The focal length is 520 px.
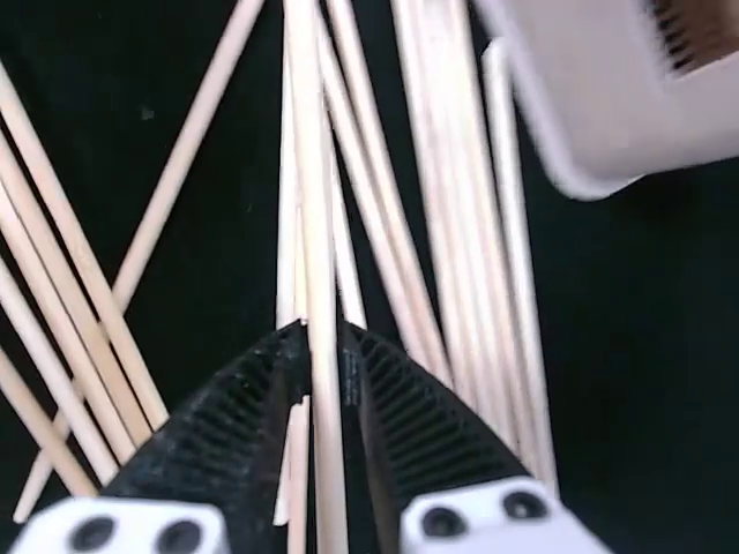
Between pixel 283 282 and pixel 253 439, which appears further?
pixel 283 282

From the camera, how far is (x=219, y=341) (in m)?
0.166

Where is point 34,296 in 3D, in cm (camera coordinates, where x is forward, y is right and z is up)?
(15.7, -10.4, -0.6)

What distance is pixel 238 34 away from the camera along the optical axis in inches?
6.41

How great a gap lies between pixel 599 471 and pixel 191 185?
6.81 inches

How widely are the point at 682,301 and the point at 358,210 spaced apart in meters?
0.125

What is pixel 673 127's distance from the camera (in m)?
0.134

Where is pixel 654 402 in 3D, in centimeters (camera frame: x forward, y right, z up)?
(19.3, 10.1, -4.6)

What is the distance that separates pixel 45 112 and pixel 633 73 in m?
0.168

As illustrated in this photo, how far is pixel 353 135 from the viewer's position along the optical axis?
0.170m

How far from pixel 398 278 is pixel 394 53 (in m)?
0.075

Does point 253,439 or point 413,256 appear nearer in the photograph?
point 253,439

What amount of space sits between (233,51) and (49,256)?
0.084 metres

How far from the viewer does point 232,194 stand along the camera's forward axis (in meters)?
0.166

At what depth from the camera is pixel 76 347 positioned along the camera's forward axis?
15.7 cm

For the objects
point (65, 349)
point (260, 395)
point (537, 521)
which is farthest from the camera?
point (65, 349)

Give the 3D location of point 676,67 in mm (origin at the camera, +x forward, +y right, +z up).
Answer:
(129, 73, 52)

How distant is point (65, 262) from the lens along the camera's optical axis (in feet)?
0.519

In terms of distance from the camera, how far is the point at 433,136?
175 mm

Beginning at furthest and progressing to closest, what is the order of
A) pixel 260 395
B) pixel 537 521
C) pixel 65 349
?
pixel 65 349, pixel 260 395, pixel 537 521

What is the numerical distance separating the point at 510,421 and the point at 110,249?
0.470 feet

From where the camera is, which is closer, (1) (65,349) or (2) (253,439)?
(2) (253,439)

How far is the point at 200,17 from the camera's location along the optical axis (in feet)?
0.534
